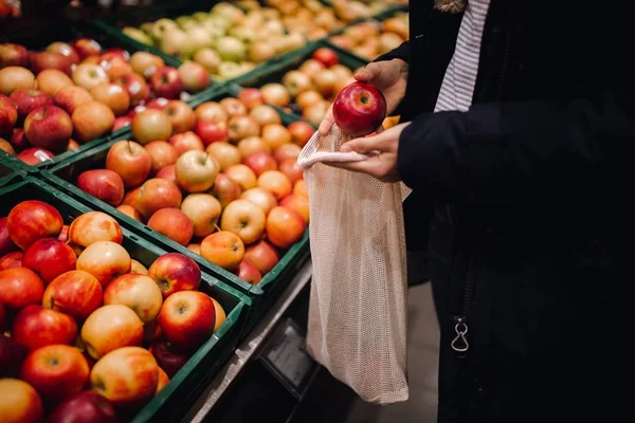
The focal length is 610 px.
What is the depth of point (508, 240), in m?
0.695
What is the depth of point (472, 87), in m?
0.694
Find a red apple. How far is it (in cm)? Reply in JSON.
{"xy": [126, 376], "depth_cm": 70.4}
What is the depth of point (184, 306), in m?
0.792
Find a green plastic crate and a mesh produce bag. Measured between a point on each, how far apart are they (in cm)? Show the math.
Green plastic crate: at (165, 242), depth ≈ 90.2 cm
Mesh produce bag: at (357, 274), depth ≈ 84.2 cm
Gap across the image ≈ 28.3 cm
Depth gap = 90.2 - 84.2 = 6.0 cm
Straight-line distance = sqrt(gap across the image^2 + depth gap^2) = sqrt(28.3^2 + 6.0^2) = 28.9 cm
